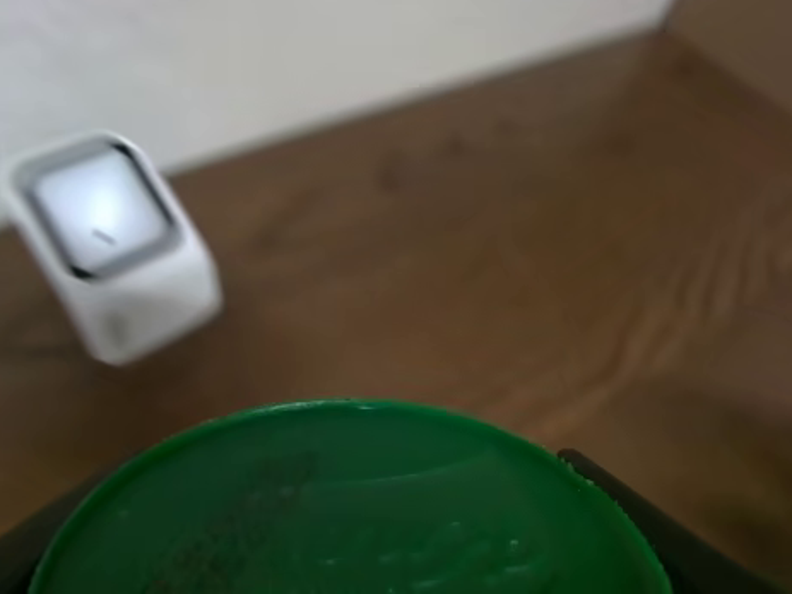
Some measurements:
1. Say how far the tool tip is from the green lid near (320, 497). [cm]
2.9 centimetres.
